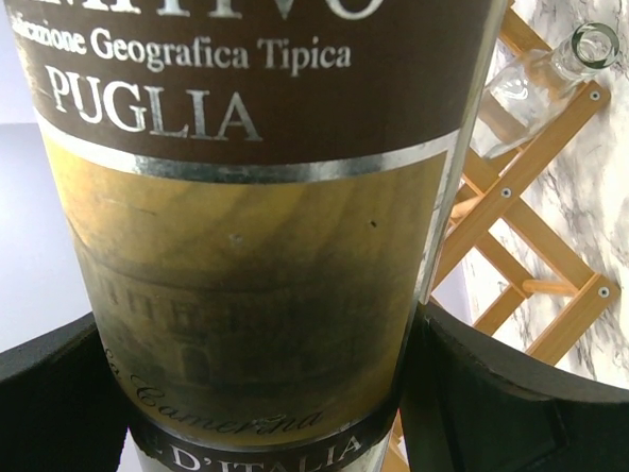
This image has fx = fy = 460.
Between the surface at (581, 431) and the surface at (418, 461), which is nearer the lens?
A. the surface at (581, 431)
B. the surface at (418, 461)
A

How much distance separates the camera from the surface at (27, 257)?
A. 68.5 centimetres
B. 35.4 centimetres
A

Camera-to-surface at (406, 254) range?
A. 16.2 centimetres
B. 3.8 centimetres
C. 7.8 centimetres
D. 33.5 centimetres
C

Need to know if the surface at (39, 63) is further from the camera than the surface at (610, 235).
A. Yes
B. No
B

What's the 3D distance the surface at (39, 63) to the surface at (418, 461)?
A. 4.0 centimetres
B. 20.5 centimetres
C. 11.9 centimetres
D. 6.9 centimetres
C

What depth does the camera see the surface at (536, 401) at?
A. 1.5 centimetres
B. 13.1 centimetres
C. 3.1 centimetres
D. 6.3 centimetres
D

